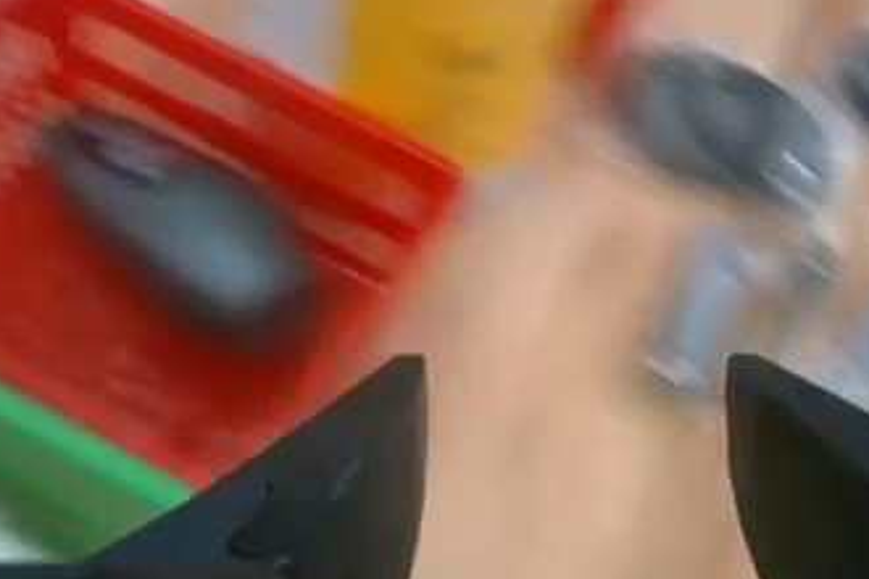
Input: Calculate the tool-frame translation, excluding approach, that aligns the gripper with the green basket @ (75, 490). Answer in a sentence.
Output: The alignment correction needed for the green basket @ (75, 490) in the gripper's own frame is 0.102m to the left and 0.054m down.
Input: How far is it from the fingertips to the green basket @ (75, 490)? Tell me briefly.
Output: Straight-line range from the fingertips to the green basket @ (75, 490): 0.127m.
